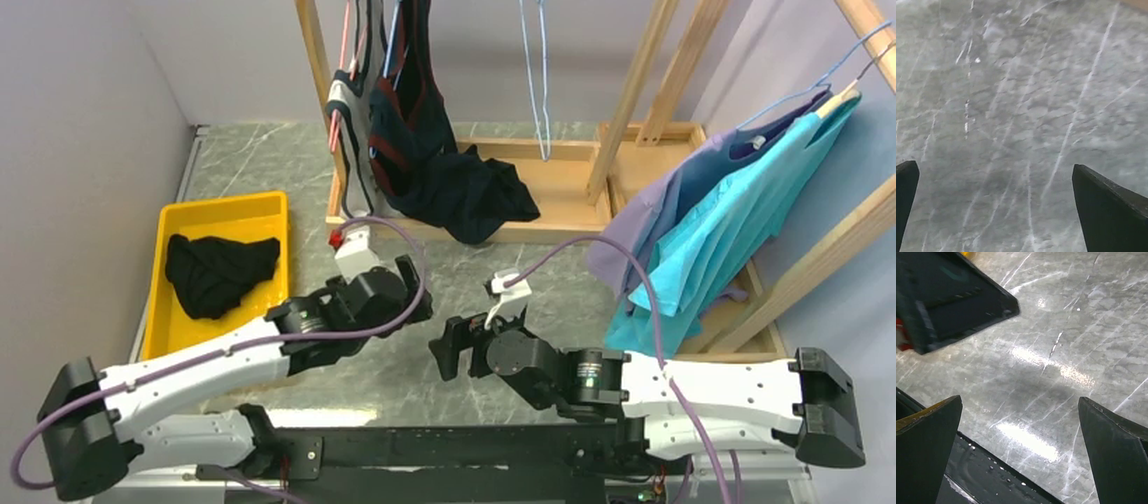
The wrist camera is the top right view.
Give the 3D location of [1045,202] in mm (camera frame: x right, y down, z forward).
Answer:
(27, 92, 327)

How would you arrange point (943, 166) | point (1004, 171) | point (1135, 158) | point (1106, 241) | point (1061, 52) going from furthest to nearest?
point (1135, 158), point (1061, 52), point (1004, 171), point (943, 166), point (1106, 241)

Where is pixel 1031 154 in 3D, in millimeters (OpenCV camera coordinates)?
(11, 34, 316)

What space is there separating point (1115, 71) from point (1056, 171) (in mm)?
160

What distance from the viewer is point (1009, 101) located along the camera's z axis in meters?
0.300

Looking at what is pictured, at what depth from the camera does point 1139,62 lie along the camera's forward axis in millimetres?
400

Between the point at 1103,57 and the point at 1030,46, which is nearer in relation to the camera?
the point at 1030,46

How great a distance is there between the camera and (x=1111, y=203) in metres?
0.096

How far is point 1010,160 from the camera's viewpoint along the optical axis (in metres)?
0.303

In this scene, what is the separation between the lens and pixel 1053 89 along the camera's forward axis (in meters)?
0.328

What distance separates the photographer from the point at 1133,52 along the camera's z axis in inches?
15.49

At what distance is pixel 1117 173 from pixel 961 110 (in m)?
0.238

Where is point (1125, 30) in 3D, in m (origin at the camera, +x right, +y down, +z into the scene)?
(0.141, -0.131, 0.385)

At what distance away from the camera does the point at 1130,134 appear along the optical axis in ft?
1.297

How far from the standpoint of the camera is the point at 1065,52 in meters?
0.335

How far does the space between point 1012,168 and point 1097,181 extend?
19.6cm

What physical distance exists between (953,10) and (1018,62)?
86 millimetres

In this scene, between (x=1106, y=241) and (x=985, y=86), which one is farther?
(x=985, y=86)

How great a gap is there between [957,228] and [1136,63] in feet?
1.064

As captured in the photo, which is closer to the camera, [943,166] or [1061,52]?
[943,166]

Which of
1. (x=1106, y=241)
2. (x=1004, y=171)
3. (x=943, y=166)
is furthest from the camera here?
(x=1004, y=171)

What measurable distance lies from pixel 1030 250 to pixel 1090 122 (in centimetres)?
17.7

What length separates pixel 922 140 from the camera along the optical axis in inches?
10.07
